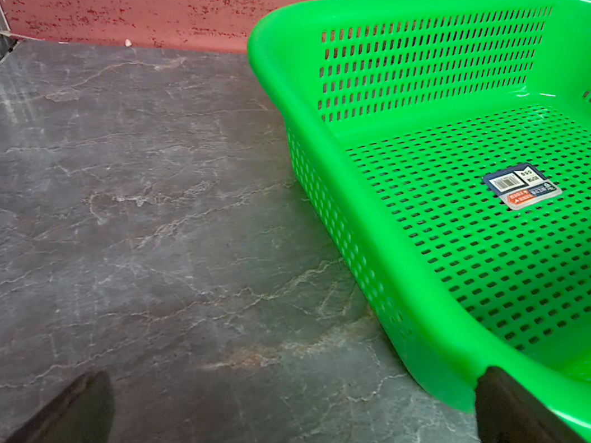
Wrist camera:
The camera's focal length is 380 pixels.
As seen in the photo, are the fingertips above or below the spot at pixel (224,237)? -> below
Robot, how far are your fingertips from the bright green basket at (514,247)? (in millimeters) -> 222 mm
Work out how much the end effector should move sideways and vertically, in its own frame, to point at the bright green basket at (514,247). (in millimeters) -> 152 mm right, then 71 mm down
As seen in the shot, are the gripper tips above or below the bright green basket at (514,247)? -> below
